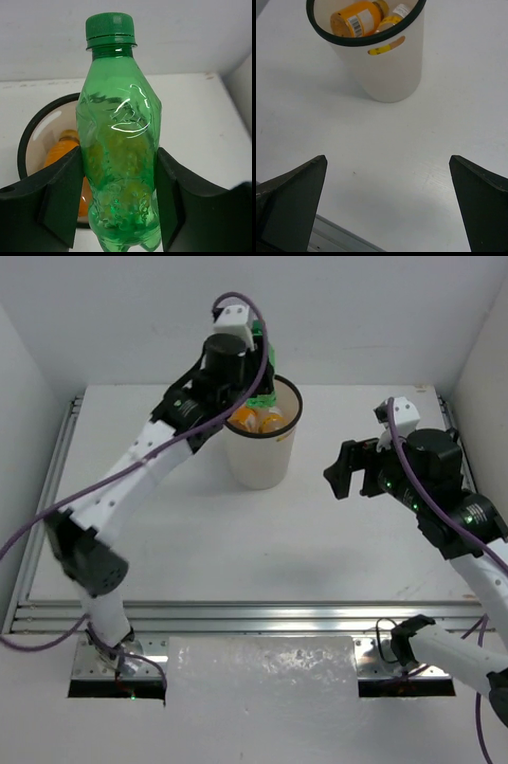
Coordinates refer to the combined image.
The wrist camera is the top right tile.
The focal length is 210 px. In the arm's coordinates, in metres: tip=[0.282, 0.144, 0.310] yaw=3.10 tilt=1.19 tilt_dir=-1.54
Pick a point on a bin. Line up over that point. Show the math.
Bin: at (387, 68)
Going straight down, the gripper lands at: (415, 186)
Error right in the image ≈ -0.030 m
Error up in the image ≈ 0.192 m
Image right, in the arm's axes = (cos(yaw), sin(yaw)) = (cos(3.10), sin(3.10)) = (-0.999, 0.042)
Image up, in the arm's axes = (-sin(yaw), cos(yaw)) = (-0.042, -0.999)
Move = error right × image right + error up × image up = -0.030 × (-0.999, 0.042) + 0.192 × (-0.042, -0.999) = (0.022, -0.193) m
New position = tip + move = (0.282, 0.144) + (0.022, -0.193) = (0.304, -0.049) m
Length of the move = √(0.022² + (-0.193)²) = 0.194 m
Lined up already (within 0.02 m)? 0.194 ≥ 0.02, so no
